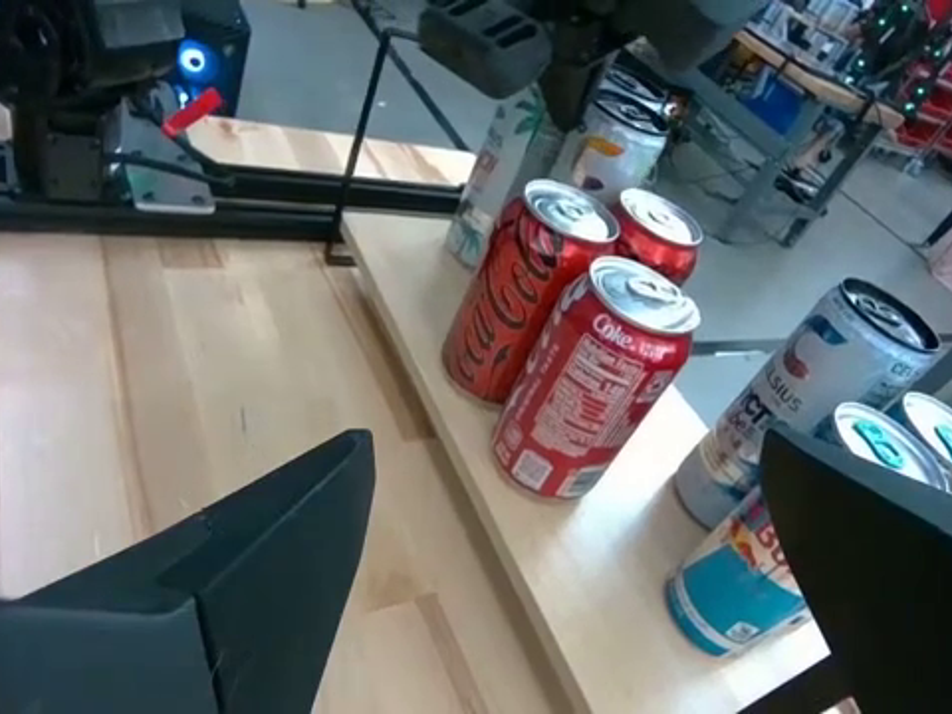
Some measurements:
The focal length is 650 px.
**Question:** With the camera held level facing south, which way from centre lies the white can near [863, 348], west or east?
**Answer:** West.

**Question:** Which way, left or right, should the blue can near [734, 597] be pushed, as seen from the camera, to bring it to the middle of the picture?
**Answer:** Left.

**Question:** To slide the blue can near [734, 597] away from the centre of the photo, which side of it should I push, right or left?
**Answer:** Left.

